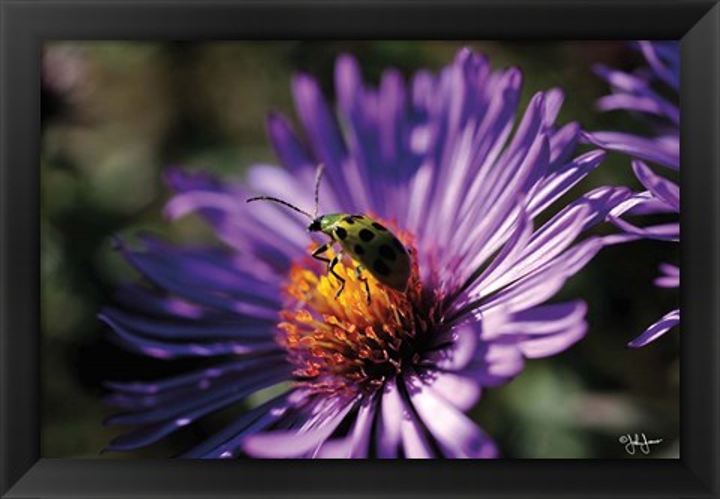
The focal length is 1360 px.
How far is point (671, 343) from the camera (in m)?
0.084
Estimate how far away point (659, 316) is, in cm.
8.4
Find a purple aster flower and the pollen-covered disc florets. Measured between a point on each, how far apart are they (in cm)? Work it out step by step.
Purple aster flower: pixel (393, 333), depth ≈ 8.0 cm
Pollen-covered disc florets: pixel (354, 327), depth ≈ 8.1 cm
Offset in the image plane ≈ 0.2 cm
Depth offset = 8.1 − 8.0 = 0.1 cm
Total distance = √(offset in the image plane² + depth offset²) = √(0.2² + 0.1²) = 0.2 cm
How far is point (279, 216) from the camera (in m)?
0.087
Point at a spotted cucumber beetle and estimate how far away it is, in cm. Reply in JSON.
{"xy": [357, 245], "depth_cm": 7.6}
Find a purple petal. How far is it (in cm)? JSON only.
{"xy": [296, 438], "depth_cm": 7.5}
